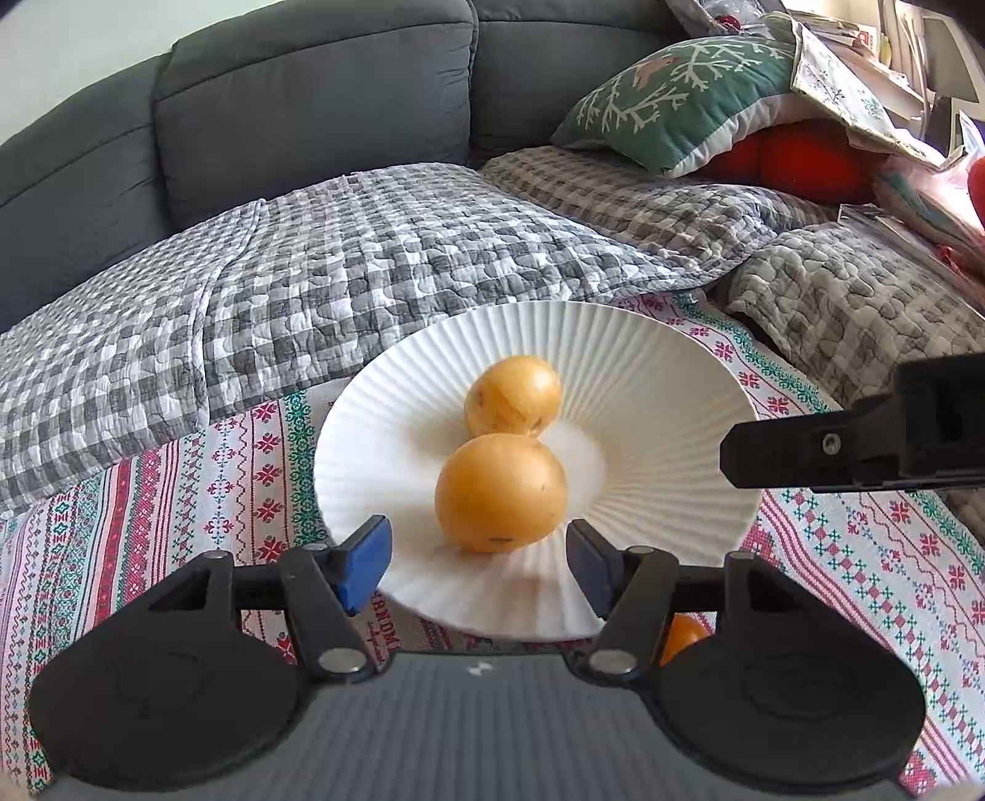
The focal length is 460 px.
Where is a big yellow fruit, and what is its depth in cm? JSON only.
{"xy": [500, 493], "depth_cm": 15.3}
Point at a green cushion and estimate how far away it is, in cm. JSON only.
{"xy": [692, 98], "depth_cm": 35.0}
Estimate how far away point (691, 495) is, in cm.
18.3
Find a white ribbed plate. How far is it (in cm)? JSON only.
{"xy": [651, 404], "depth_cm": 23.5}
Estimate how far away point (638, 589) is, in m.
0.082
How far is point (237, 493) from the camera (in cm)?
24.2
